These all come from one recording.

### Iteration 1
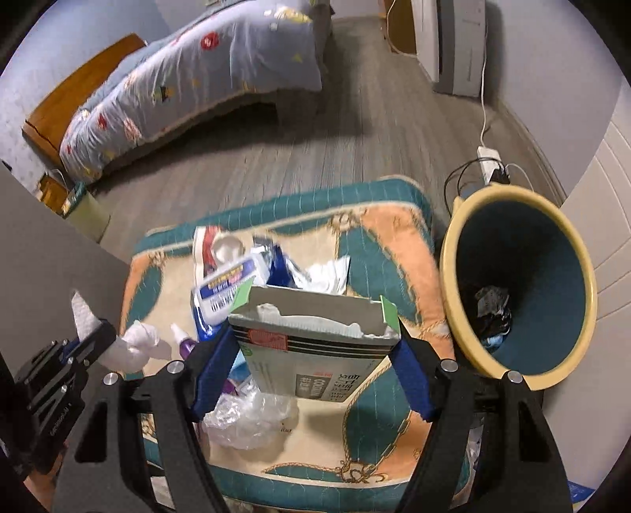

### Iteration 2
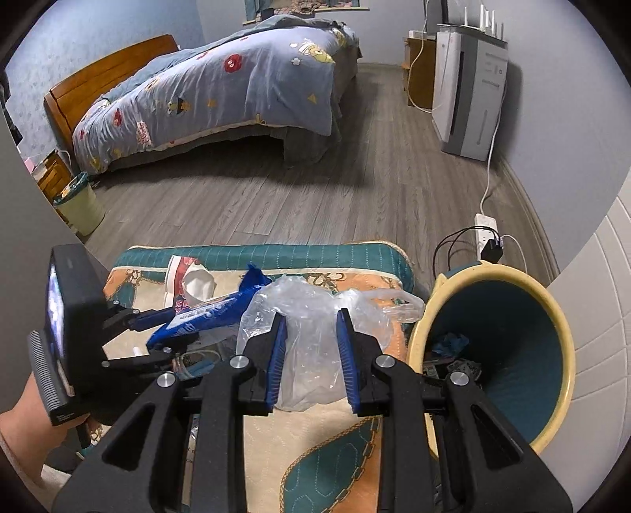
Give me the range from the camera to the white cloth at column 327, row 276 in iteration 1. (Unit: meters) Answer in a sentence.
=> Measured from the camera, the white cloth at column 327, row 276 in iteration 1 is 0.273 m away.
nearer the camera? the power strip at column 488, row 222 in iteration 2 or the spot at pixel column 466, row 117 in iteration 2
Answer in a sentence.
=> Of the two, the power strip at column 488, row 222 in iteration 2 and the spot at pixel column 466, row 117 in iteration 2, the one nearest the camera is the power strip at column 488, row 222 in iteration 2.
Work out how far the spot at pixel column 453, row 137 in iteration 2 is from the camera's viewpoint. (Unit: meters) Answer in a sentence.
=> The distance from the camera to the spot at pixel column 453, row 137 in iteration 2 comes out to 0.824 m.
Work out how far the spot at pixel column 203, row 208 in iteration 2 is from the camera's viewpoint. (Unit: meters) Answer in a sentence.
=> From the lens, the spot at pixel column 203, row 208 in iteration 2 is about 0.813 m away.
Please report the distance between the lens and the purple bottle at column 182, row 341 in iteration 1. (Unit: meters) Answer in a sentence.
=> The depth of the purple bottle at column 182, row 341 in iteration 1 is 0.271 m.
